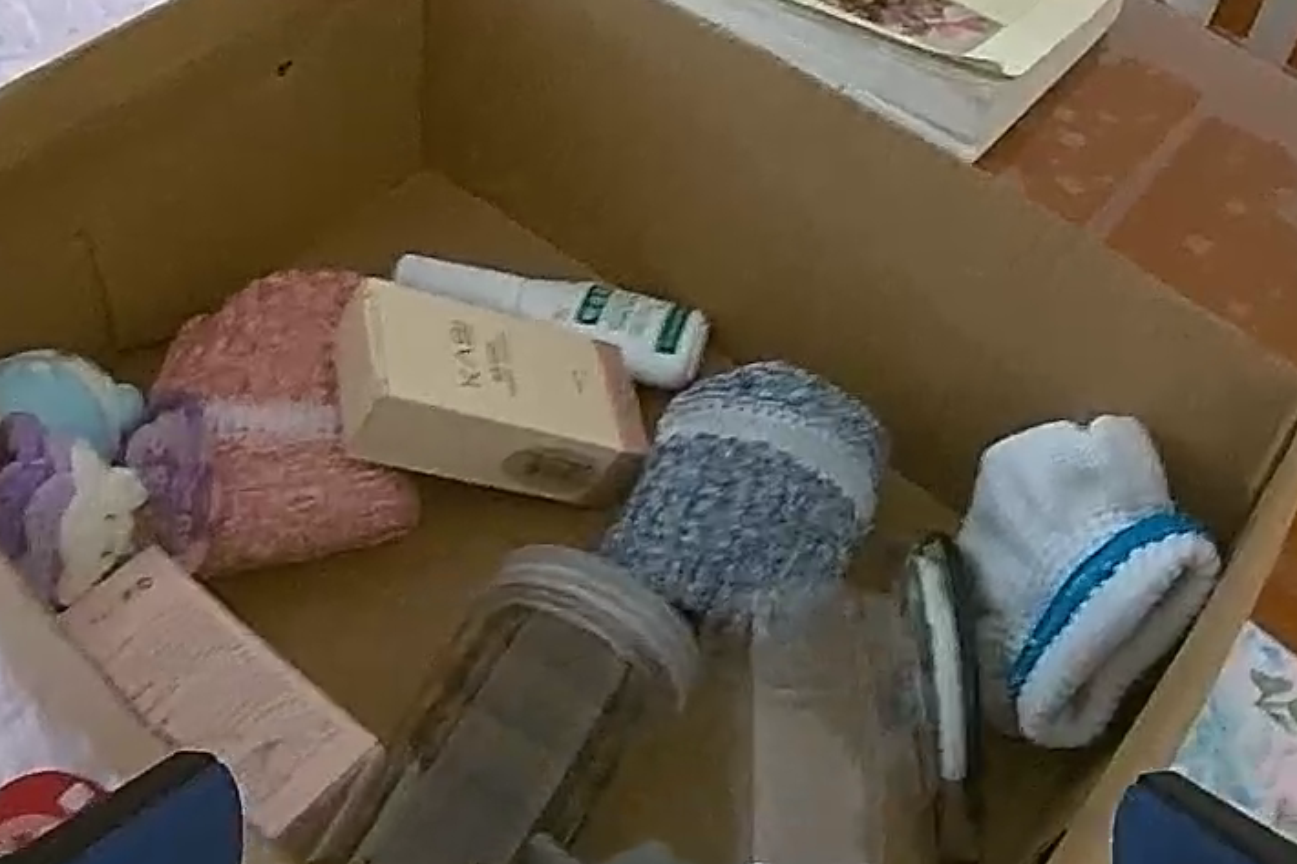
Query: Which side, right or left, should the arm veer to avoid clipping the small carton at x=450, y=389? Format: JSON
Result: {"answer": "right"}
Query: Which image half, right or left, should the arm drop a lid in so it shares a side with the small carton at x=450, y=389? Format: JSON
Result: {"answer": "left"}
